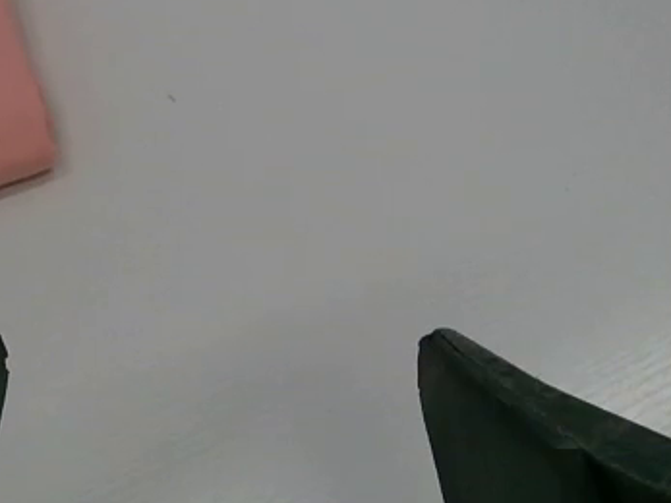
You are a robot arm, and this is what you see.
- Could you work out the distance between point (x=552, y=107) and point (x=465, y=236)?
A: 0.065 m
B: 0.095 m
- B
- How far into the scene is point (x=540, y=260), counting from the camera?
A: 0.530 m
B: 0.374 m
C: 0.752 m
- B
- How far is point (x=118, y=316) from point (x=540, y=260)?
A: 0.203 m
B: 0.362 m
- A
- i need the depth for point (x=465, y=236)
A: 0.266 m
B: 0.379 m
- B
- Checking: how far is point (x=488, y=196) from point (x=405, y=10)?
A: 0.525 m
B: 0.135 m
C: 1.035 m
D: 0.267 m
- B
- Nearer to camera: point (x=494, y=130), or point (x=118, y=316)?
A: point (x=494, y=130)
B: point (x=118, y=316)
- B
- the depth at point (x=488, y=196)?
A: 2.722 m
B: 0.747 m
C: 0.391 m
D: 1.426 m
- C
